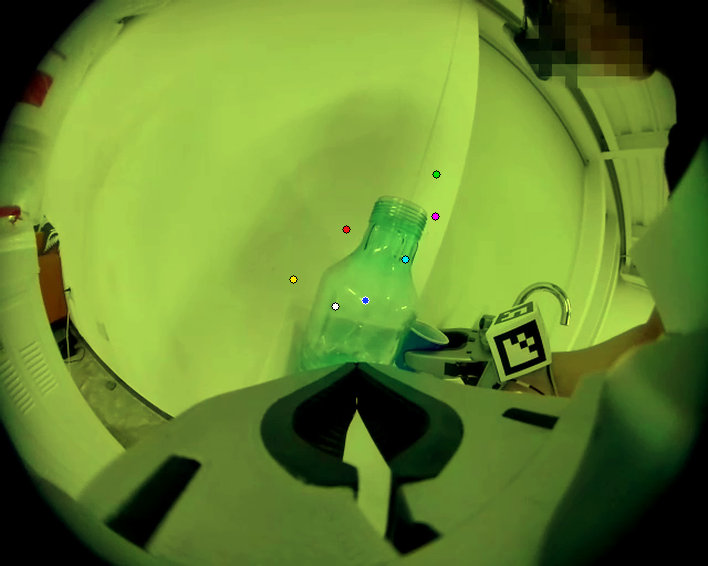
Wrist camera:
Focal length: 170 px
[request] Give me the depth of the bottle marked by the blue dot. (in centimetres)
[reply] The bottle marked by the blue dot is at a depth of 16.2 centimeters.
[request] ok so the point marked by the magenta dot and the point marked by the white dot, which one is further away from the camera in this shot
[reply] Looking at the point marked by the magenta dot and the point marked by the white dot, the one further back is the point marked by the magenta dot.
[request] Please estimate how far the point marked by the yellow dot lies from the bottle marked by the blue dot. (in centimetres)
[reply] The direct distance between the point marked by the yellow dot and the bottle marked by the blue dot works out to 18.8 centimeters.
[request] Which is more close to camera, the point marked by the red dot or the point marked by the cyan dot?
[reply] Of the point marked by the cyan dot and the point marked by the red dot, the one nearer the lens is the point marked by the cyan dot.
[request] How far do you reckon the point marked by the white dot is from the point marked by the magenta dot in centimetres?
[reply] The vector from the point marked by the white dot to the point marked by the magenta dot has a length of 27.2 centimeters.
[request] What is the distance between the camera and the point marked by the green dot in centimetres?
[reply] The estimated depth of the point marked by the green dot from the camera is 28.0 centimeters.
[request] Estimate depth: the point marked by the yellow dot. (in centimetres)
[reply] The distance between the lens and the point marked by the yellow dot is 30.2 centimeters.
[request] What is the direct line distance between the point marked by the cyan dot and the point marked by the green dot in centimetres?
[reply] Measured in 3D, the distance from the point marked by the cyan dot to the point marked by the green dot is 24.1 centimeters.
